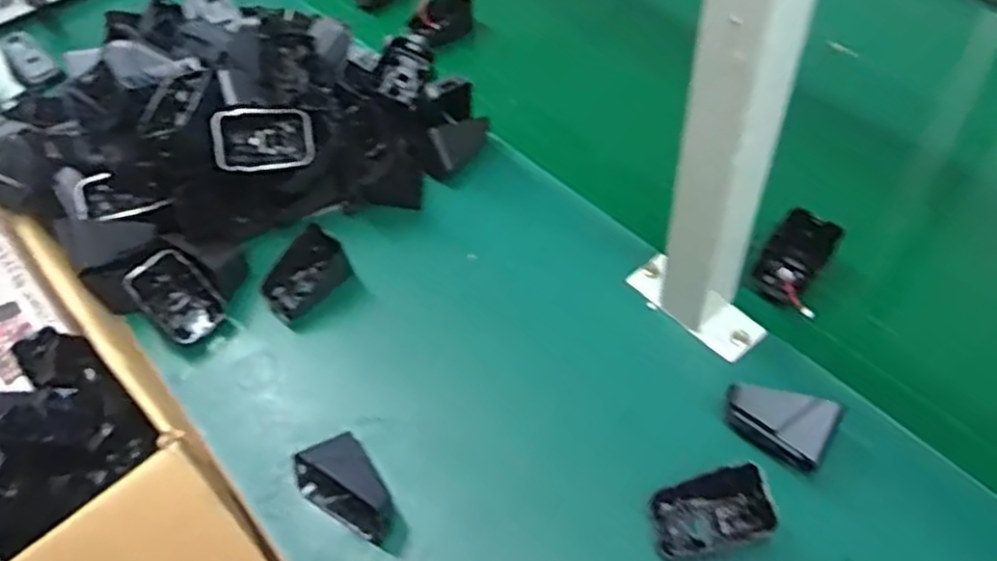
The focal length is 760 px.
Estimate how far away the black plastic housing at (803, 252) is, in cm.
59.1
